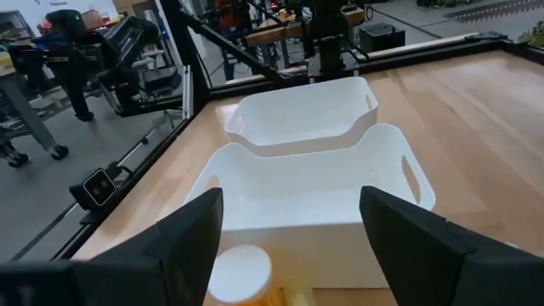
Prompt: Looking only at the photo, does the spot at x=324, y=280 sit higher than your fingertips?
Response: Nope

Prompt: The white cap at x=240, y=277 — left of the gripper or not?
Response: Yep

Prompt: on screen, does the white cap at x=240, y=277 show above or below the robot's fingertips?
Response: Below

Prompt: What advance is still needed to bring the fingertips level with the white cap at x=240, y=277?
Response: About 50 mm

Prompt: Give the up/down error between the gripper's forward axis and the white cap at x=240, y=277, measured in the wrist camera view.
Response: 90 mm down

